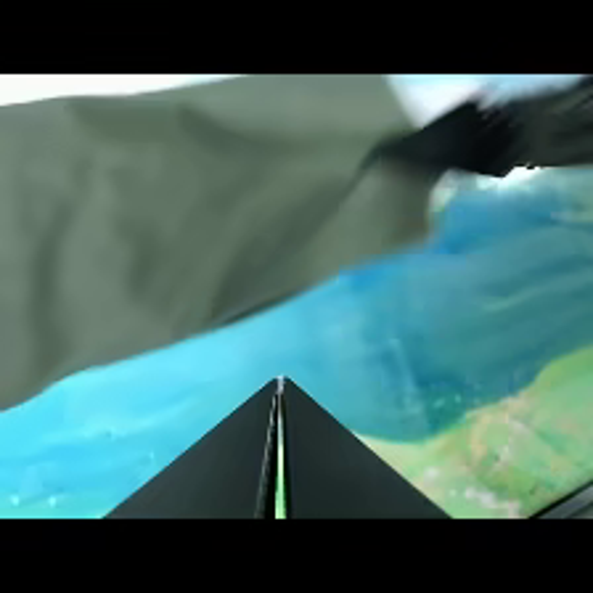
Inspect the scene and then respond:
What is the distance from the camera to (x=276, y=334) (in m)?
0.47

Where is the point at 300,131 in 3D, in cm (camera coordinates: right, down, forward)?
(1.9, -13.6, 49.2)

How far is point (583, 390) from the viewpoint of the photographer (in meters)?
0.60

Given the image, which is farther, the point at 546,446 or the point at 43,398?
the point at 546,446

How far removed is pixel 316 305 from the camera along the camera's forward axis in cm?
48.3

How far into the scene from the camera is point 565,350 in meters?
0.58

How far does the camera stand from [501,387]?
551 millimetres

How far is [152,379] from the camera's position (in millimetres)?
426

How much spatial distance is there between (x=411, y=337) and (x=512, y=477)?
0.17m

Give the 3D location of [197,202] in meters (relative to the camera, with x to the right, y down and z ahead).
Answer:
(-0.057, -0.075, 0.455)

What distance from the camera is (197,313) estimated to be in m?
0.44

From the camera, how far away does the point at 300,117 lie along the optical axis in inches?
19.45

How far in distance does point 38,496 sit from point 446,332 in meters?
0.33

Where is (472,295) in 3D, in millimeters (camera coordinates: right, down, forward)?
(168, -10, 545)

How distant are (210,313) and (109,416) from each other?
98mm

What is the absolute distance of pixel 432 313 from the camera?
52.5 centimetres

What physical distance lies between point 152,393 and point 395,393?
0.637 feet

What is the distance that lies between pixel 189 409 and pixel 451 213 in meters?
0.28

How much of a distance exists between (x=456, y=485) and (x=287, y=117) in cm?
33.1

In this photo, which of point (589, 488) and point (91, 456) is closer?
point (91, 456)
